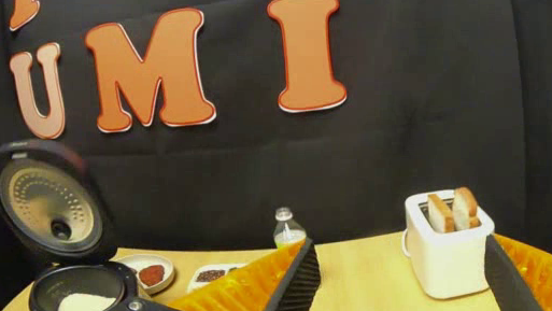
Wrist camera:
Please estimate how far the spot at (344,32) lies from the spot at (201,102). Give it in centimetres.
That's roughly 40.1 centimetres.
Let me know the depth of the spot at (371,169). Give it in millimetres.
Close to 852 millimetres.
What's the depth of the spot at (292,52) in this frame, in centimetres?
Approximately 78.2 centimetres.
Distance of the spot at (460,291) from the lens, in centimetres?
That's 49.2 centimetres.
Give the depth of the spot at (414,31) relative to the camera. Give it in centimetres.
Close to 73.4 centimetres.
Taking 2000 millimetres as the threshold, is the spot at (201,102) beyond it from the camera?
No.
